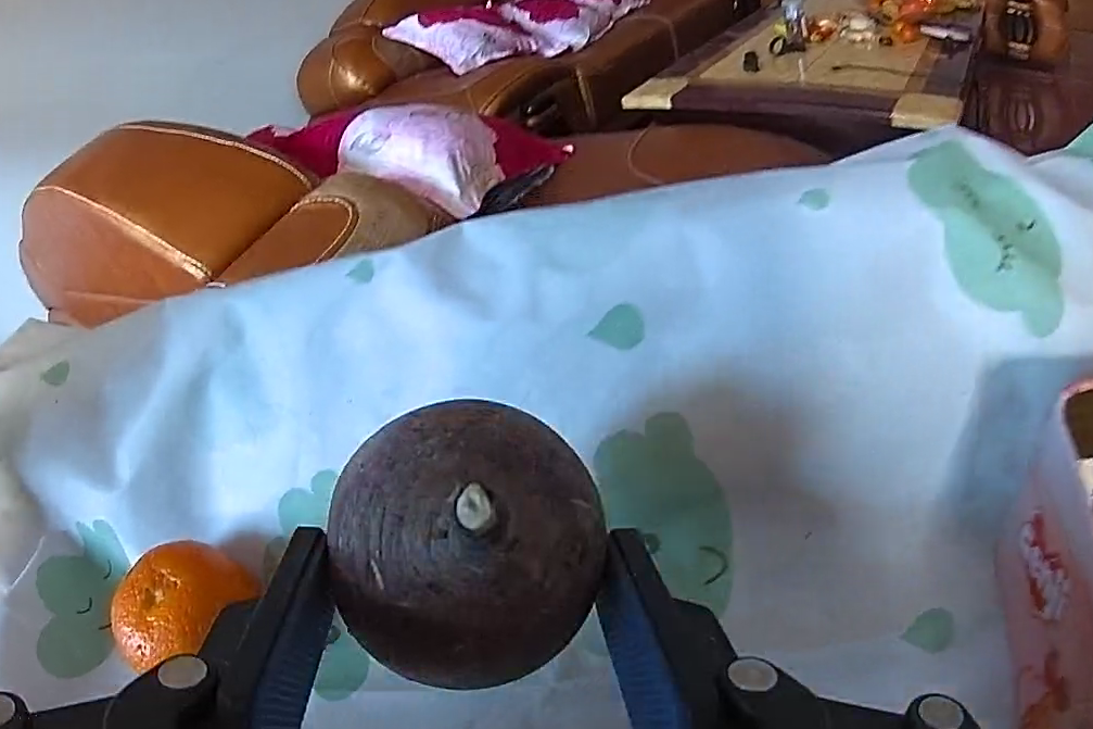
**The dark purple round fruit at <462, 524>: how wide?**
4.5 centimetres

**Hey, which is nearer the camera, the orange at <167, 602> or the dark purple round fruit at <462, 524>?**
The dark purple round fruit

